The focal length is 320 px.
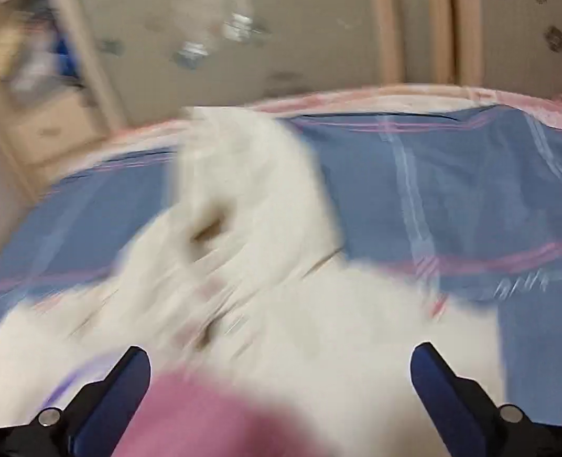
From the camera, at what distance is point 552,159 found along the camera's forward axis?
39.1 centimetres

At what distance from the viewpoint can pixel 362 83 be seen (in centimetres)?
68.6

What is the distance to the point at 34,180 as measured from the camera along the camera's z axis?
103.0 cm

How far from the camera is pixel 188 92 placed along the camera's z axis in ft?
2.428

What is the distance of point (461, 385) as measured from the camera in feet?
0.244

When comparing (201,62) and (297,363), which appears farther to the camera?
(201,62)

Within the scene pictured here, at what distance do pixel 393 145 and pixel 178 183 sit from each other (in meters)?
0.336

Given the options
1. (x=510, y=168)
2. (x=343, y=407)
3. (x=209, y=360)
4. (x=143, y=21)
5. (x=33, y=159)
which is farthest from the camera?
(x=33, y=159)

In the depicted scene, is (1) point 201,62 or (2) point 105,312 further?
(1) point 201,62

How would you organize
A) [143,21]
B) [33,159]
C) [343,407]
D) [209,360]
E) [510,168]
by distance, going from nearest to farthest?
[343,407]
[209,360]
[510,168]
[143,21]
[33,159]

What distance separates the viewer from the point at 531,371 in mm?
207

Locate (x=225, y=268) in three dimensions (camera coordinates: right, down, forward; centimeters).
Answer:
(-5.4, 3.9, 31.2)

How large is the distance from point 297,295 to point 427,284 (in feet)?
0.471

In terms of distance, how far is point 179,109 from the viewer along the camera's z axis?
2.545 ft

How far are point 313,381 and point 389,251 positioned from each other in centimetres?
18.3

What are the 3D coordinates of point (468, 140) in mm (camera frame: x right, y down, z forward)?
(321, -159, 474)

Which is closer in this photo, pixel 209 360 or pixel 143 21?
pixel 209 360

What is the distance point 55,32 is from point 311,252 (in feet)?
3.178

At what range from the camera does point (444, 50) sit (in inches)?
23.78

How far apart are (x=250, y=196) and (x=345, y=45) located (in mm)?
496

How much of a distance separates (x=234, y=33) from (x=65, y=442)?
0.765 m

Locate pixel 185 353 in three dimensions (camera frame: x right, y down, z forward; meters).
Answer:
(-0.082, 0.106, 0.252)

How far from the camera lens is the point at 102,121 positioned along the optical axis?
31.45 inches
